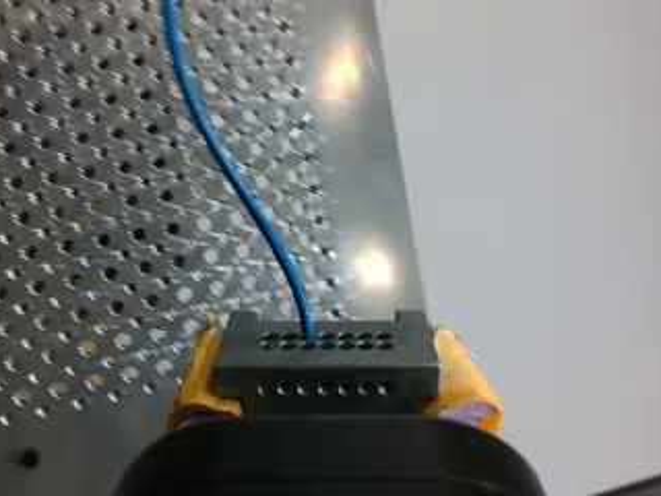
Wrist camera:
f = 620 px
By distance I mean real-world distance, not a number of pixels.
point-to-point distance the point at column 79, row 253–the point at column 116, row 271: 0.9 inches
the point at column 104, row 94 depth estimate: 14.3 inches
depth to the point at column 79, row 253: 14.1 inches
